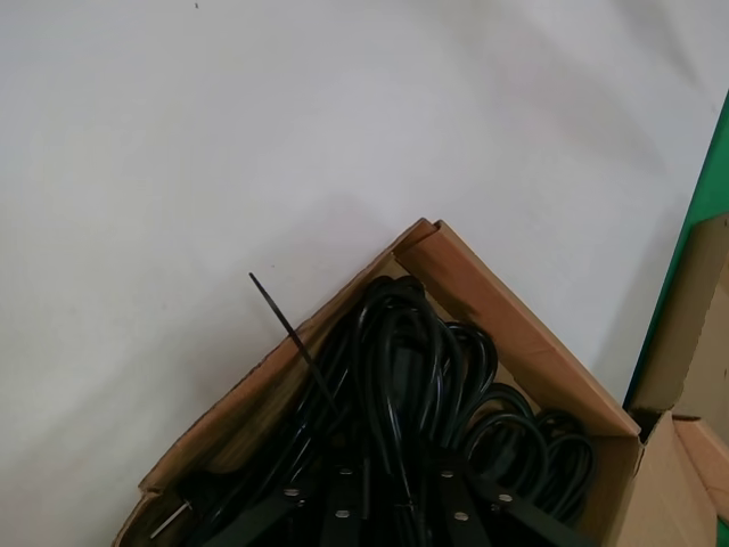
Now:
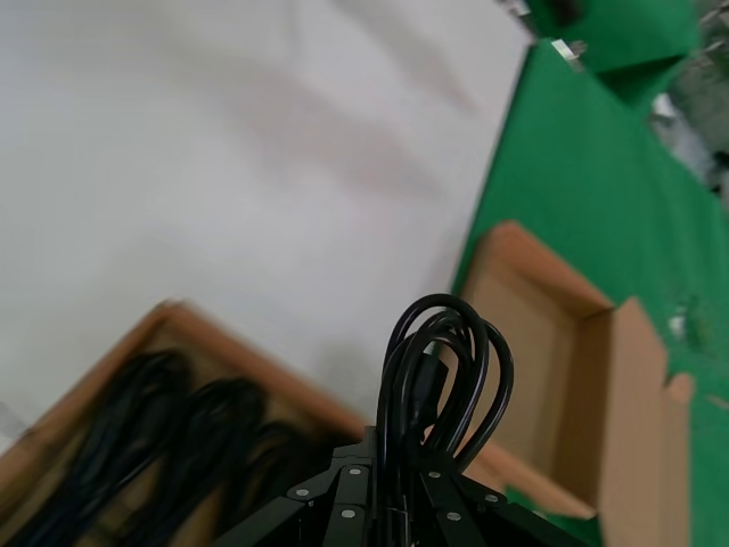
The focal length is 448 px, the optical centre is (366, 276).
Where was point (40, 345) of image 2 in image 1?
[277, 248]
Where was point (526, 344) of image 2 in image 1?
out of view
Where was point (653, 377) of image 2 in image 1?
out of view
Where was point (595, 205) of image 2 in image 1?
out of view
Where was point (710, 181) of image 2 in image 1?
out of view
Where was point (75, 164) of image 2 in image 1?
[318, 64]
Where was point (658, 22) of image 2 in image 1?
out of view
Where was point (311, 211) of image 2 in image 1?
[534, 159]
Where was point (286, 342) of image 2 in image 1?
hidden
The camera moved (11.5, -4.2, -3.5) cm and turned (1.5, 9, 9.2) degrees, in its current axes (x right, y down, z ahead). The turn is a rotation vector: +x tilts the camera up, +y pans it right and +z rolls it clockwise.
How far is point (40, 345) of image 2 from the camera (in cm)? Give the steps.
Match in image 1: (277, 248)
Lens distortion: small
Without the rotation = (277, 248) rotated by (-1.5, -9, -9.2) degrees = (199, 280)
Parallax in x = 199 - 40 = 159 px
Pixels from centre = 199 - 366 = -167 px
Depth = (focal length · move right - pixels from centre · move ahead) / parallax = (448 · 11.5 - (-167) · (-3.5)) / 159 = (5152 - 584.5) / 159 = 4567.5 / 159 = 28.7 cm
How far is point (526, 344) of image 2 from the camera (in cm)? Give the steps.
Match in image 1: out of view, so can't triangulate
Depth ≈ 50.8 cm
